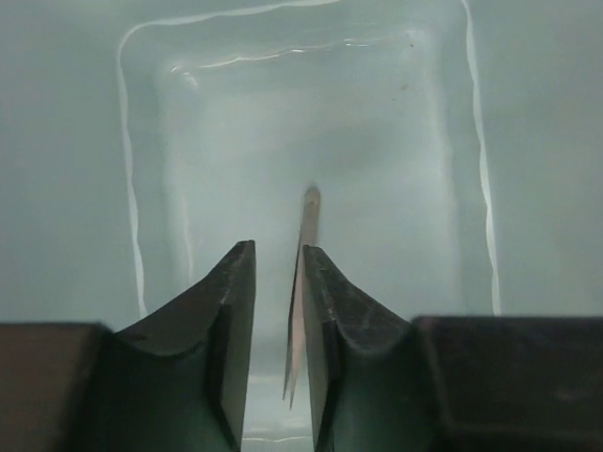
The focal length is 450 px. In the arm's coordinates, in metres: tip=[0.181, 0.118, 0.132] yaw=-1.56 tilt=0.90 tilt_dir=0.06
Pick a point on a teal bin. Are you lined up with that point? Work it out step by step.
Teal bin: pixel (164, 85)
Going straight down, the gripper lands at: (288, 238)
Gap right in the image ~ -0.070 m
Gap up in the image ~ 0.089 m
Image right, in the arm's axes = (cos(yaw), sin(yaw)) = (cos(-1.56), sin(-1.56)) = (0.011, -1.000)
Image up, in the arm's axes = (-sin(yaw), cos(yaw)) = (1.000, 0.011)
Move = gap right * image right + gap up * image up = -0.070 * (0.011, -1.000) + 0.089 * (1.000, 0.011) = (0.088, 0.071) m
Goal = tip + move = (0.181, 0.118) + (0.088, 0.071) = (0.269, 0.189) m
Distance to move = sqrt(0.088**2 + 0.071**2) = 0.113 m
Lined up (within 0.02 m)? 0.113 >= 0.02, so no
